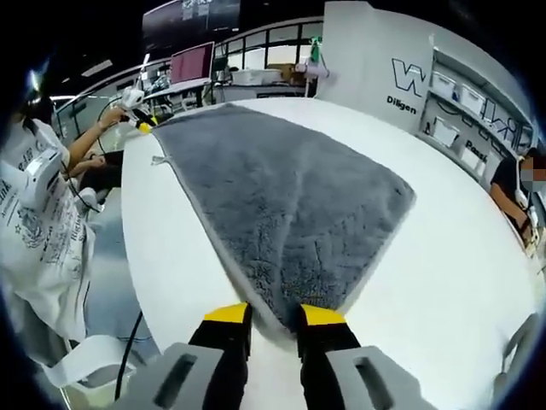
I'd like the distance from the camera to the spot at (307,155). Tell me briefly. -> Around 28.8 centimeters.
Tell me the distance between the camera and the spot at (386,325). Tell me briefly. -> Approximately 11.0 centimeters.
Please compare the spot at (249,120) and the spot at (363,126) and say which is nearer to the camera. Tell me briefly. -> The nearer one is the spot at (249,120).
